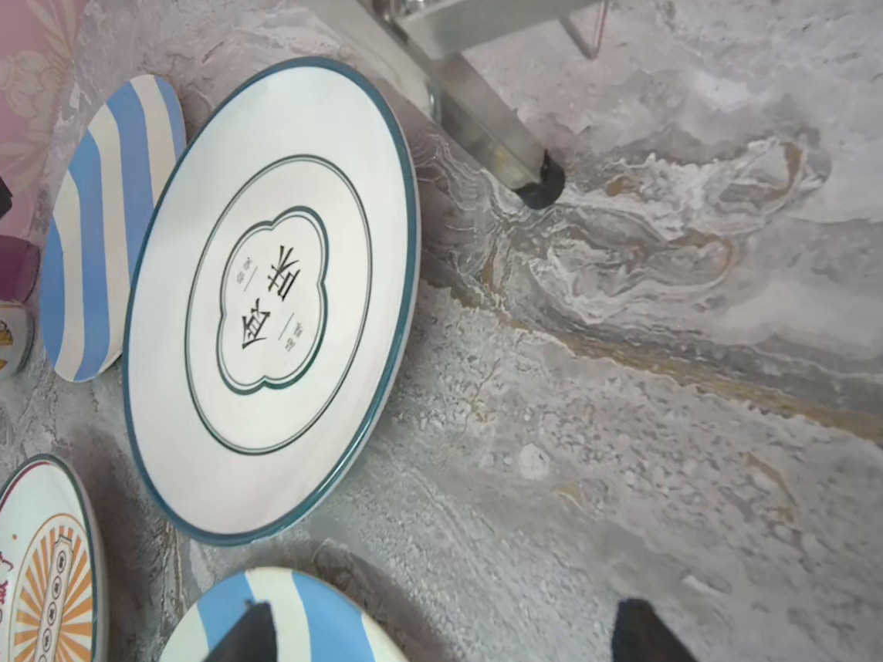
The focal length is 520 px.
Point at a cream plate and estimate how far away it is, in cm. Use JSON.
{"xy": [271, 295], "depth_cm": 27.3}
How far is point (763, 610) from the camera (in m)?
0.147
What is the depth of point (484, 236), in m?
0.219
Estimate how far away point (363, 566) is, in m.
0.223
